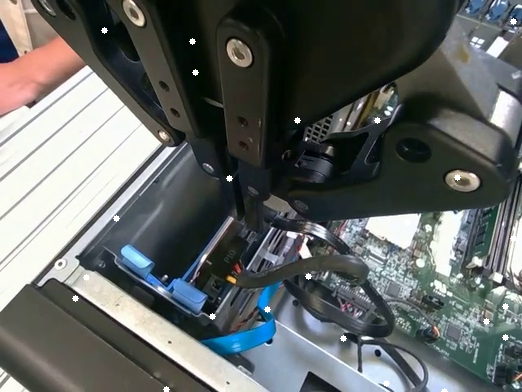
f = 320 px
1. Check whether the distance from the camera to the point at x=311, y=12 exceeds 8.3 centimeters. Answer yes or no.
No.
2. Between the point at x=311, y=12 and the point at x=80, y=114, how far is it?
41.9 centimeters.
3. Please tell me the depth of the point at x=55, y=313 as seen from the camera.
13.3 centimeters.
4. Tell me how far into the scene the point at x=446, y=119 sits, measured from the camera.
6.6 centimeters.
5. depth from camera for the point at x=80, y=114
39.9 centimeters.
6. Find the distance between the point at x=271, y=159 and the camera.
10.1 centimeters.
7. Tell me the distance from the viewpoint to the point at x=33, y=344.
12.9 centimeters.
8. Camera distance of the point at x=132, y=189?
16.6 centimeters.
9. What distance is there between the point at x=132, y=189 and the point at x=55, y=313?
6.4 centimeters.
